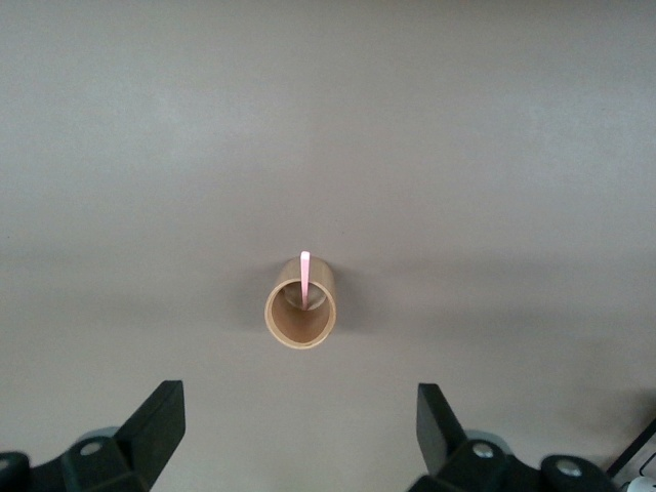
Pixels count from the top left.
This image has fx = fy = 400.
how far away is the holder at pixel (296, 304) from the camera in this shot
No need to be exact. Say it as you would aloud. Fifty-five centimetres
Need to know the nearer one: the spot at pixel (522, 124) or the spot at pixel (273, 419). The spot at pixel (522, 124)
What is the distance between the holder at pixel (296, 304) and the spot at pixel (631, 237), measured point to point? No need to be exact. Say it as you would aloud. Forty-seven centimetres
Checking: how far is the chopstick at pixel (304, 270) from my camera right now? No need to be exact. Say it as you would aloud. Forty-eight centimetres
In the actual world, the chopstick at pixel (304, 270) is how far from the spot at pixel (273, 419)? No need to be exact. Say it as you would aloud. Twenty-eight centimetres
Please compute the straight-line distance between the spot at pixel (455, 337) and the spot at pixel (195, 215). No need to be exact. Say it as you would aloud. Forty-one centimetres
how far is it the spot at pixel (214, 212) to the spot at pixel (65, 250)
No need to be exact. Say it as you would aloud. Twenty-three centimetres
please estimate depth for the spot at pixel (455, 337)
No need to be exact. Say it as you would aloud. Fifty-eight centimetres
